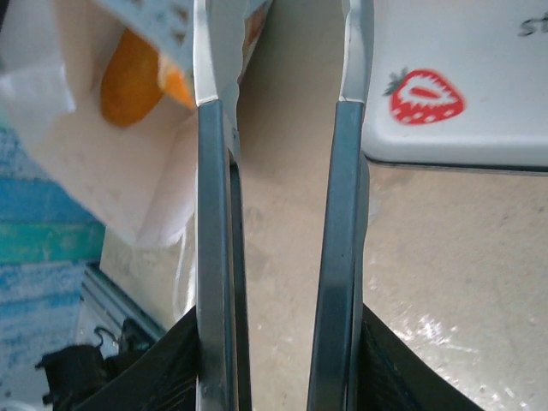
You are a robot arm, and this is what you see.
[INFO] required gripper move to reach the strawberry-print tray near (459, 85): 14 centimetres right, then 4 centimetres up, then 20 centimetres forward
